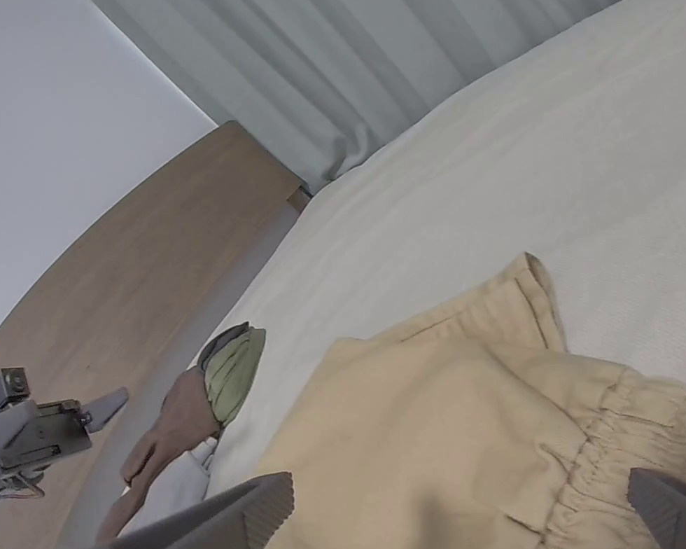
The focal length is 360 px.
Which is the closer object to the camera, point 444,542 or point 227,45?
point 444,542

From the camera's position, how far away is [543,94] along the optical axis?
0.439 meters

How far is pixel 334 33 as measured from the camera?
1.084 metres

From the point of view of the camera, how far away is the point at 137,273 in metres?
1.050

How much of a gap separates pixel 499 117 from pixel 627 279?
1.500 ft

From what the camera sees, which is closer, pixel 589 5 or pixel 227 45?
pixel 589 5

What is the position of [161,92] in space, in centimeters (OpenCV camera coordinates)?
(-74.6, -69.7, 135.9)

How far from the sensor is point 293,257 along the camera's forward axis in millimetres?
899

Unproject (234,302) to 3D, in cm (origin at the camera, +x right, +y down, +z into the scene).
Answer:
(-35.2, 8.5, 119.8)

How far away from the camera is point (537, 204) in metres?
0.251

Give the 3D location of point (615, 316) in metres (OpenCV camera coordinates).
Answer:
(0.120, 0.018, 0.130)

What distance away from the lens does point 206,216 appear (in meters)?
1.239

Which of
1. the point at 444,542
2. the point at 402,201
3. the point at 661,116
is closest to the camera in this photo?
the point at 444,542

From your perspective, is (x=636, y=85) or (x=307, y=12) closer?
(x=636, y=85)

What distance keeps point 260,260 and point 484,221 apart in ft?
3.580

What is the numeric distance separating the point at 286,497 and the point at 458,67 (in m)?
1.187

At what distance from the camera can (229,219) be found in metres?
1.282

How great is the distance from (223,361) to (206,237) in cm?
75.2

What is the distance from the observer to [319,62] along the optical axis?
114.7 cm

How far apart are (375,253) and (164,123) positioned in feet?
4.108

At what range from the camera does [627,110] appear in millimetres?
240

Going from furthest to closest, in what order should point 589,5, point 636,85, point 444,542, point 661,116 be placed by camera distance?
point 589,5 → point 636,85 → point 661,116 → point 444,542

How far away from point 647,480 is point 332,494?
5.87 inches
